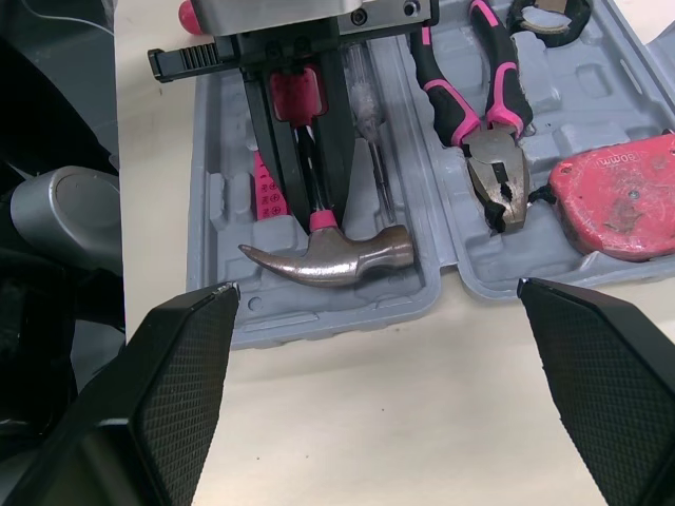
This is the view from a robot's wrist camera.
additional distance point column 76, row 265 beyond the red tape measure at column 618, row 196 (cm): 15
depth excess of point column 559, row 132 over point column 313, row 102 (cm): 4
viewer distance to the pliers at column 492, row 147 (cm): 21
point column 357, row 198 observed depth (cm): 22
